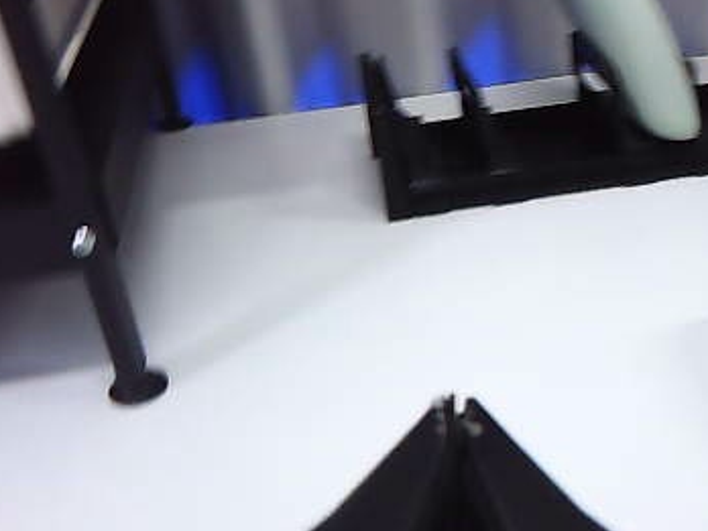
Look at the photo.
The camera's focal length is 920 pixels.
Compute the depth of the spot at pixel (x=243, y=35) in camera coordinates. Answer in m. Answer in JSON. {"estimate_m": 0.784}
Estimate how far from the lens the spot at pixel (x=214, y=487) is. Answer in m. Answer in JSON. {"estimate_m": 0.419}
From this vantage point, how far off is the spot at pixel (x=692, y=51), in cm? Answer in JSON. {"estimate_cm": 81.5}
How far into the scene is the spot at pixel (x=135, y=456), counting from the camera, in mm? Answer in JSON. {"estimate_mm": 444}
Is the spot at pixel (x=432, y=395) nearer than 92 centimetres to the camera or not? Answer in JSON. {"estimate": true}
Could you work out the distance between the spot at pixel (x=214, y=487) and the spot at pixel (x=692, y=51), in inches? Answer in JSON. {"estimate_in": 24.3}
